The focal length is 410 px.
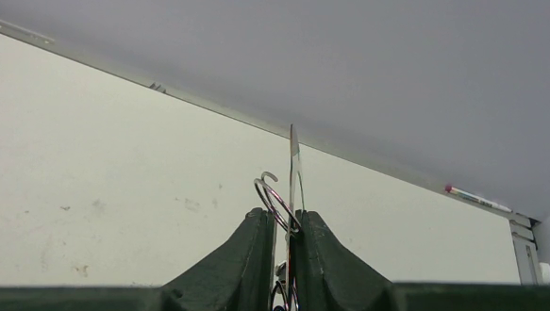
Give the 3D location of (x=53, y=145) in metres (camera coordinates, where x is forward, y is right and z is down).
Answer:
(0.604, -0.321, -0.014)

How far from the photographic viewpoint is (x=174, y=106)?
2.384ft

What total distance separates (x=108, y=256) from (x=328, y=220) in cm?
30.9

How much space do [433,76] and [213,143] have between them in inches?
14.37

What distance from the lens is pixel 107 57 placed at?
0.78 m

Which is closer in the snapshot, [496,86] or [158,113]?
[496,86]

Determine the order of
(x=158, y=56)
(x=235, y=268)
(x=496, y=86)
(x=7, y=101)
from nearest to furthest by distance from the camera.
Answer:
(x=235, y=268), (x=496, y=86), (x=7, y=101), (x=158, y=56)

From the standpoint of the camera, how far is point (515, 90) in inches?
23.63

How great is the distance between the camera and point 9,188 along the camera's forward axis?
53.7cm

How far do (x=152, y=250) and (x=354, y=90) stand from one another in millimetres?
399

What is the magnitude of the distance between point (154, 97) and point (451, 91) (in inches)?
19.61

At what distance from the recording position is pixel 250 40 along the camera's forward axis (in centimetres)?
67.7

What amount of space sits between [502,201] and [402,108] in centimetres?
27.2

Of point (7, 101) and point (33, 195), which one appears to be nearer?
point (33, 195)

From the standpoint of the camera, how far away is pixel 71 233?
51.1 cm

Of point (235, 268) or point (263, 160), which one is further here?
point (263, 160)

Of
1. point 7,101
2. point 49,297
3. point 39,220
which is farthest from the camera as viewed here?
point 7,101

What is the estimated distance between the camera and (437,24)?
0.57m

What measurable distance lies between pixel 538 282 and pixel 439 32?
428 mm

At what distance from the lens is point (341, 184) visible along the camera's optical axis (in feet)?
2.24

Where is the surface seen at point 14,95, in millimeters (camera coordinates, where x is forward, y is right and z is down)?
(658, -409, -94)

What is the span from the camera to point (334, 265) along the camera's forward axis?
88 millimetres

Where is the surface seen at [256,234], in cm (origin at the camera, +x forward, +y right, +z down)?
(11.0, -0.5, 2.1)
